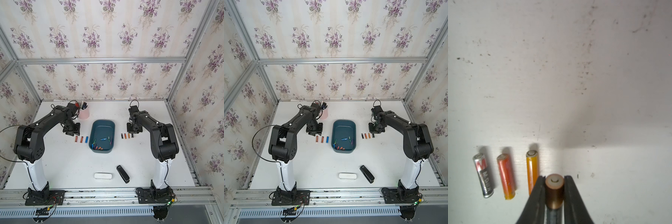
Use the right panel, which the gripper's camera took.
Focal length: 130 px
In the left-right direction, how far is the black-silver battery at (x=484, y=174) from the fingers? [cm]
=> left: 6.4
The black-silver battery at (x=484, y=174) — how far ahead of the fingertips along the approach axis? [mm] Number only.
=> 18
